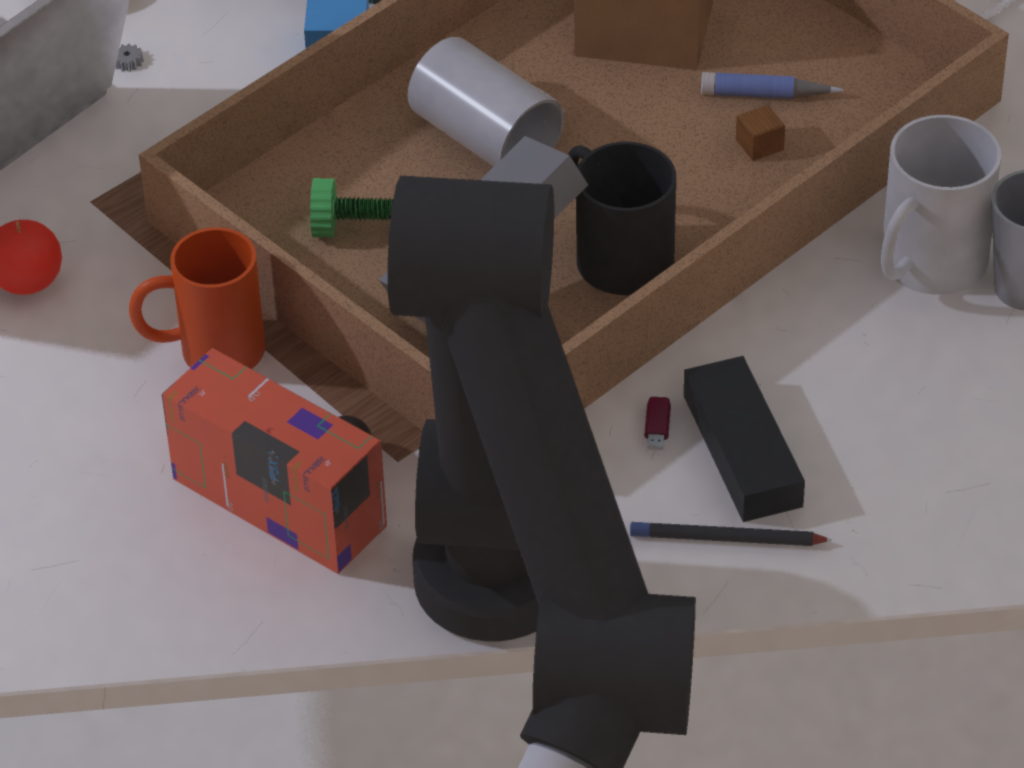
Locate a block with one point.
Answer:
[760, 132]

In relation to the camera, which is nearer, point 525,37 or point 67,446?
point 67,446

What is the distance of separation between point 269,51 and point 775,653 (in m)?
0.984

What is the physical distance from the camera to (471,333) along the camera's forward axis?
2137 mm

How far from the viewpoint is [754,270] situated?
268.2 centimetres

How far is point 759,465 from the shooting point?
8.269 ft

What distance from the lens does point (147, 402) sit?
8.586 ft

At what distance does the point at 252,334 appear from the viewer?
8.578ft

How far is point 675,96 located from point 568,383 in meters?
0.741

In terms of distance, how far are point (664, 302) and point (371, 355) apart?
230 mm

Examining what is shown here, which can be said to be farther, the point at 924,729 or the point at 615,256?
the point at 924,729

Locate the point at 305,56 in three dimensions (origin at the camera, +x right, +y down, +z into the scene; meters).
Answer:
(-0.170, -0.270, 2.777)

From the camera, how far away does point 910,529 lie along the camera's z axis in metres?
2.514

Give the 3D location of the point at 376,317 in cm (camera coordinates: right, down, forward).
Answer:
(-10.7, -5.3, 267.0)

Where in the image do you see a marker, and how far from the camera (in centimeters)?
(760, 86), 282.6 centimeters

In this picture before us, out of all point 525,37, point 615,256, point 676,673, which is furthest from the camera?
point 525,37

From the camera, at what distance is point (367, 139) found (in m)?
2.812

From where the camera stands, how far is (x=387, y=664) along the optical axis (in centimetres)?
244.0

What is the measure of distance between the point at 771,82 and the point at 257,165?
435 mm
